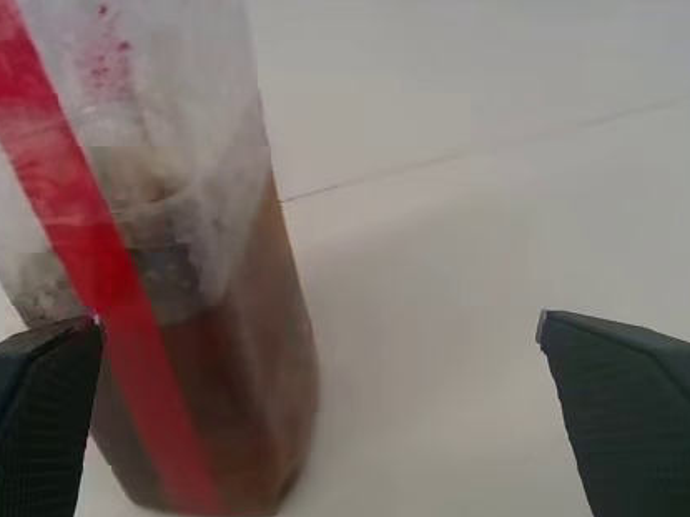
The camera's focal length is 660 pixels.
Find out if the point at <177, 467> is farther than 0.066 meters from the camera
Yes.
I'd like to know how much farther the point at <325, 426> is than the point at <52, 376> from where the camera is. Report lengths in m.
0.081 meters.
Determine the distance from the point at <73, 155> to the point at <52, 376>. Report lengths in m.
0.033 meters.
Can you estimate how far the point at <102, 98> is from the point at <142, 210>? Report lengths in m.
0.017 meters.
